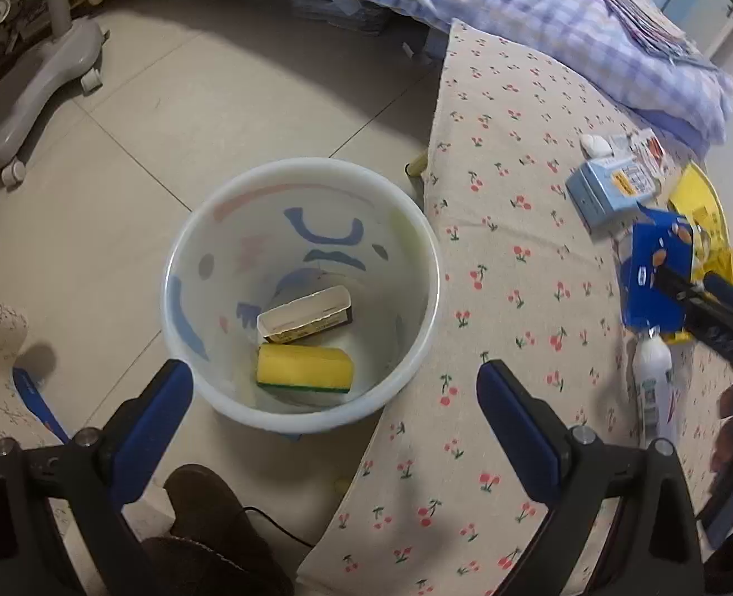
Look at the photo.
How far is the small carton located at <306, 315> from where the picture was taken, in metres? 0.320
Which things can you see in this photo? There is a round white bin with a sponge and a small box in it, a cherry-print cloth, a blue and white box, a white bottle, blue and yellow items, a checked cloth, a shoe and gripper jaws.
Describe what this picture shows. A gripper is held above a tiled floor and a cloth-covered surface, with an open round container below it holding a couple of small items.
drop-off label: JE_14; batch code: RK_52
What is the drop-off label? The drop-off label is JE_14.
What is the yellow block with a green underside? A sponge
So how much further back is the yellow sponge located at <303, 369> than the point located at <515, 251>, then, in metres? 0.073
